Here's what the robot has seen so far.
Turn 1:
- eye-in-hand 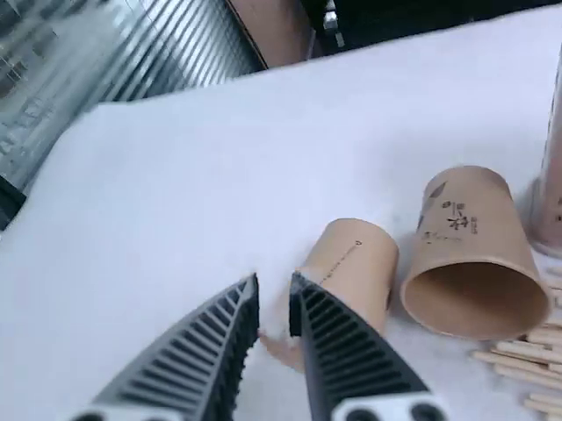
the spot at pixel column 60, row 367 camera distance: 32 cm
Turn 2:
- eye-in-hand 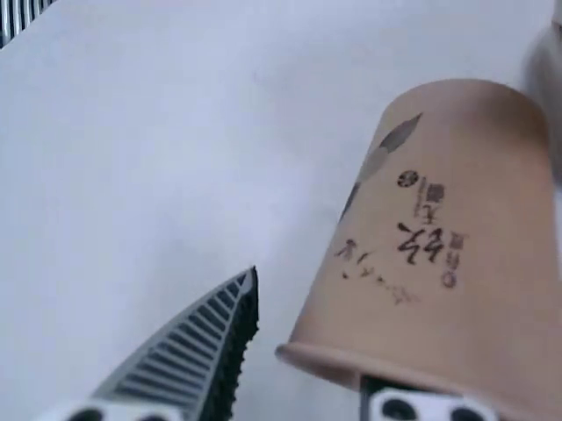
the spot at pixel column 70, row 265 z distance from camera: 24 cm
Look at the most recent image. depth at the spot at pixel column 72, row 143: 26 cm
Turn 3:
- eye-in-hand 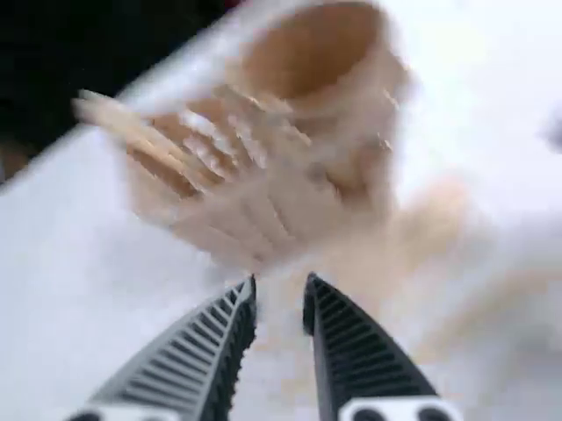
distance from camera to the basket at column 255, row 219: 24 cm
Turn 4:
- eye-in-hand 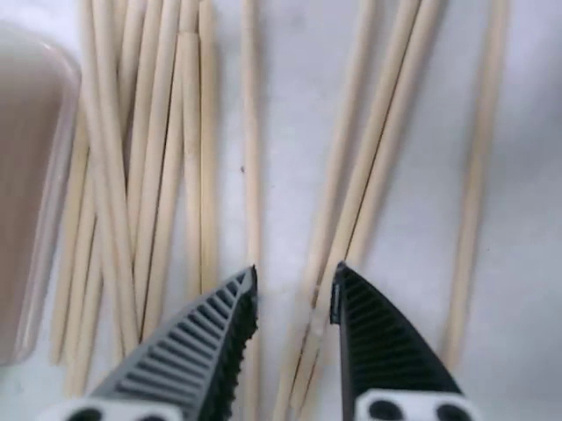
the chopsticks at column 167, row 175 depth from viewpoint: 14 cm
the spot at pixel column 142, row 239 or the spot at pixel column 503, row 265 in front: the spot at pixel column 503, row 265
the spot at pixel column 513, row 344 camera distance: 14 cm
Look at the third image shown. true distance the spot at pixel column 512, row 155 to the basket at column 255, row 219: 22 cm
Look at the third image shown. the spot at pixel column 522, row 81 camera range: 34 cm
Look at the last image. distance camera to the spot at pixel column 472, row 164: 13 cm
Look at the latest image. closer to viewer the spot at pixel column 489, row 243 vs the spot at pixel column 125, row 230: the spot at pixel column 489, row 243
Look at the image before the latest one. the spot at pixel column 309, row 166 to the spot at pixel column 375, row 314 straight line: 14 cm
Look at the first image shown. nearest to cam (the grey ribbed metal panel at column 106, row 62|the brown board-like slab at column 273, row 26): the grey ribbed metal panel
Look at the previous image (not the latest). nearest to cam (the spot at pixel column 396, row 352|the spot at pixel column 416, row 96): the spot at pixel column 396, row 352
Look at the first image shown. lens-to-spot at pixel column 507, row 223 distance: 20 cm
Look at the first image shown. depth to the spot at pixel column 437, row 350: 23 cm
